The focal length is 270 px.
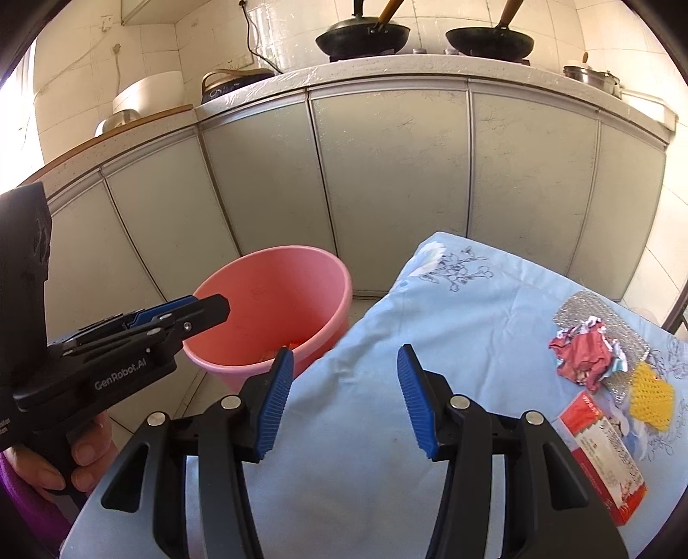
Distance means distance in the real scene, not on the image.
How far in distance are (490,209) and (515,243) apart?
0.463ft

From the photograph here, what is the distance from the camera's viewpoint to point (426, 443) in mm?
70

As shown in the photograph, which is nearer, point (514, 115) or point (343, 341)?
point (343, 341)

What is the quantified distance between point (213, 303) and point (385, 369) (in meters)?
0.149

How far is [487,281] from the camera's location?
0.875 ft

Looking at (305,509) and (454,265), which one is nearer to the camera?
(305,509)

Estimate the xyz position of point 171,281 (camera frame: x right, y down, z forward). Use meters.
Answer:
(-0.485, -0.009, 0.629)

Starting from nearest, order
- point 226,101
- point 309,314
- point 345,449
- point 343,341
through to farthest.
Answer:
point 345,449 < point 343,341 < point 309,314 < point 226,101

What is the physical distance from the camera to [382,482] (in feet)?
0.474

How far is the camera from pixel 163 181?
0.556 metres

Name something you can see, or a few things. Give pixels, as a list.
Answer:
- crumpled wrapper (582, 357)

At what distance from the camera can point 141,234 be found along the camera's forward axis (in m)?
0.513

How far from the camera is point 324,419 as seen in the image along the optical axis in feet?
0.622

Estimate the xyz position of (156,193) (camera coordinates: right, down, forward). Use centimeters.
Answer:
(-50.0, -24.1, 54.2)

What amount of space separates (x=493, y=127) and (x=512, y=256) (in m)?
0.414

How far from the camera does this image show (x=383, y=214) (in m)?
0.714

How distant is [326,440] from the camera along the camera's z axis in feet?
0.576

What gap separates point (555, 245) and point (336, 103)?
2.427ft
